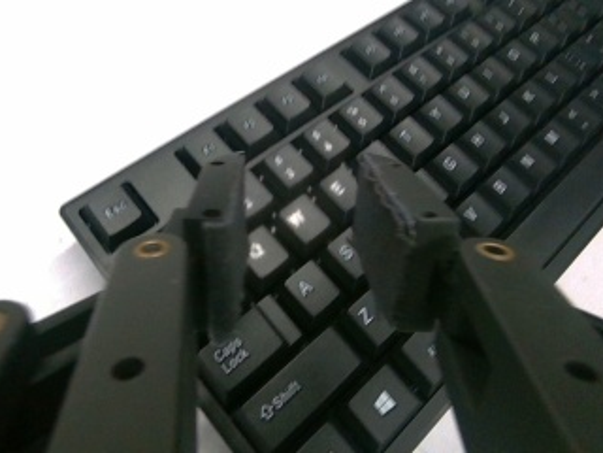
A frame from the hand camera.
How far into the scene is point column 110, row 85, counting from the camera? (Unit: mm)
169 millimetres.
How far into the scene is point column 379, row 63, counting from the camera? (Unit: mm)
173 millimetres.
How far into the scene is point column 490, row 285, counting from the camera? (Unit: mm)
71 millimetres.
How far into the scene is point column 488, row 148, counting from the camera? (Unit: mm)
164 millimetres.
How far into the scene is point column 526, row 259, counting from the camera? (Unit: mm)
79 millimetres.
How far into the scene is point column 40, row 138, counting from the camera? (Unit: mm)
153 millimetres.
